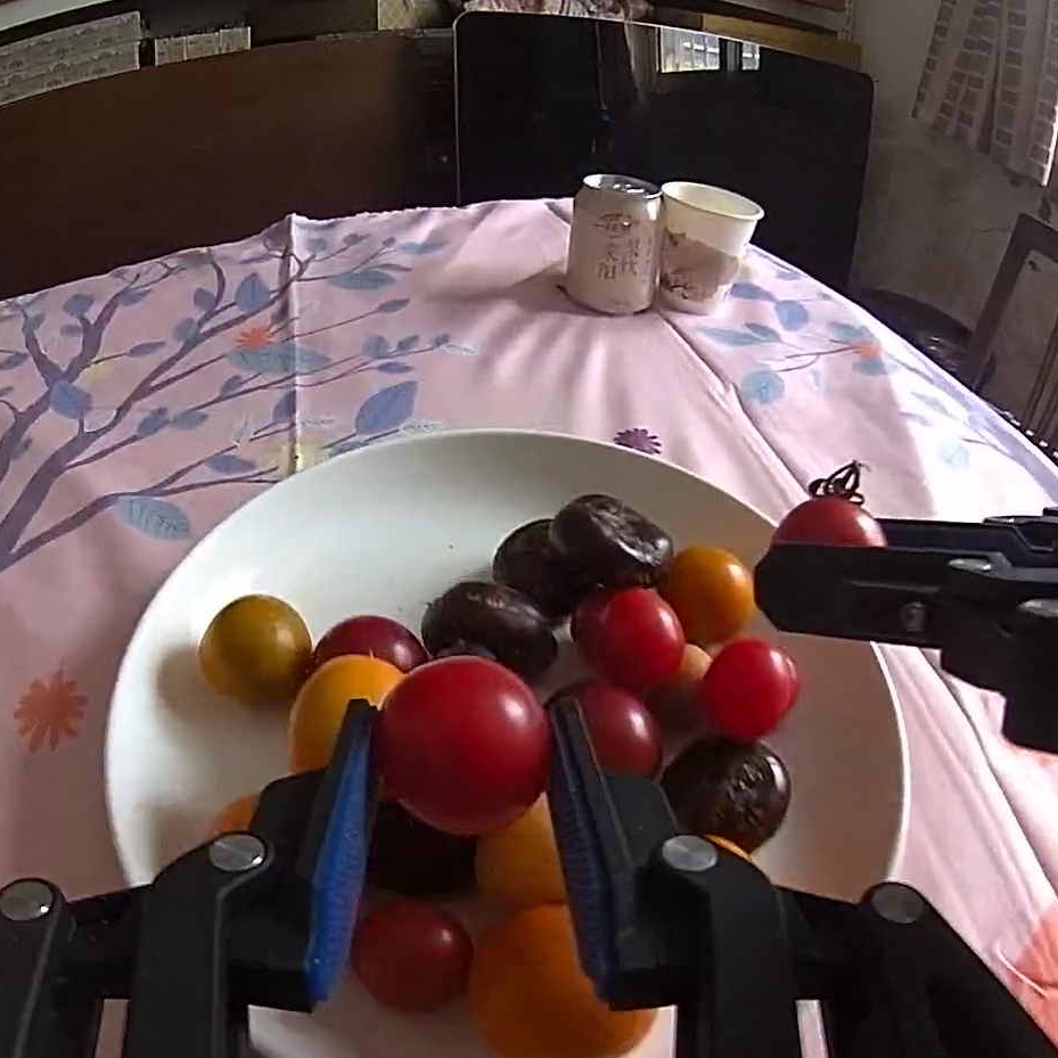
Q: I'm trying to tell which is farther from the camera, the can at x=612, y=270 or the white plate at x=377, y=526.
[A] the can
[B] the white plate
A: [A]
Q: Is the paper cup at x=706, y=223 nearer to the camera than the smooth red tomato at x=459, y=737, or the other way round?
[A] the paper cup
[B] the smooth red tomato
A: [B]
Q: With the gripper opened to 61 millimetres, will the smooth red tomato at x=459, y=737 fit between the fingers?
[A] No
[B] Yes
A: [B]
